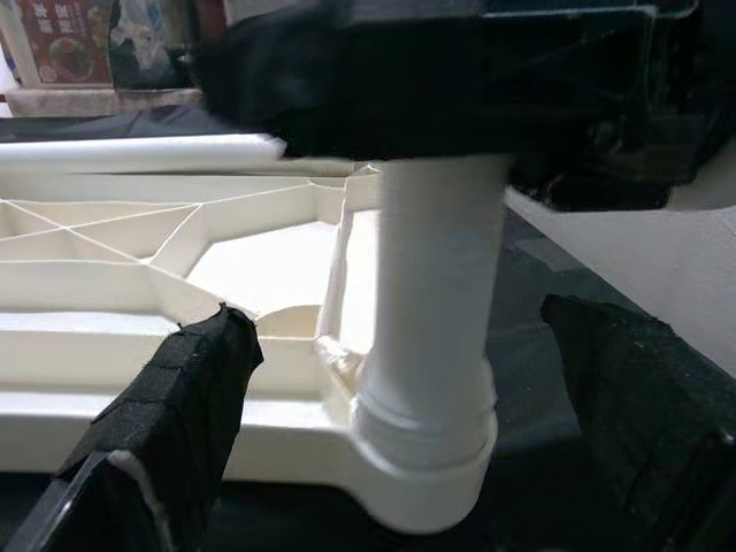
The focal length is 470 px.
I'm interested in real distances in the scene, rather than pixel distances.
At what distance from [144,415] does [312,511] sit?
13.7 cm

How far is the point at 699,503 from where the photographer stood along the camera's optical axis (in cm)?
6.1

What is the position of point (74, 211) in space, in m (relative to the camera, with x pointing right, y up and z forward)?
(-0.247, 0.056, 0.382)

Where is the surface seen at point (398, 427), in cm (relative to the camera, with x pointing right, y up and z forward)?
(0.8, -4.7, 14.8)

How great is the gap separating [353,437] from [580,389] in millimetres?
99

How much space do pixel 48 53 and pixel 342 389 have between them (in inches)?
47.12

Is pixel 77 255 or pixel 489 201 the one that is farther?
pixel 77 255

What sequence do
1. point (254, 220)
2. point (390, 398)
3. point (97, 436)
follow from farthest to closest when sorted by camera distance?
1. point (254, 220)
2. point (390, 398)
3. point (97, 436)

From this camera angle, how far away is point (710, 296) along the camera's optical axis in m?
0.312

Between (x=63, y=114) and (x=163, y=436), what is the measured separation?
1228mm

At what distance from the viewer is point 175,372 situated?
71 mm

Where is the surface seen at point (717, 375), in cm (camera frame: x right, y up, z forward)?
(5.0, -1.4, 6.8)

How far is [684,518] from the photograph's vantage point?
6.3 centimetres

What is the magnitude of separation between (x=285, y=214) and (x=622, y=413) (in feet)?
1.188

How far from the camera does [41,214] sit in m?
0.374

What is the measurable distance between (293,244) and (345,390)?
0.216 metres

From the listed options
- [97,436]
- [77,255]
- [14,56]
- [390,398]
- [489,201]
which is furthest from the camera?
[14,56]

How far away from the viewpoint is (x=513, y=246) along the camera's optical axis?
1.291ft

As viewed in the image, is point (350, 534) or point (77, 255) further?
point (77, 255)

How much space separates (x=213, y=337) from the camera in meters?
0.082

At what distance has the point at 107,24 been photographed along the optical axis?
0.994 m

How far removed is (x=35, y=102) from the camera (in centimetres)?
100.9

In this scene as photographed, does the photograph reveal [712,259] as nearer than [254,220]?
Yes
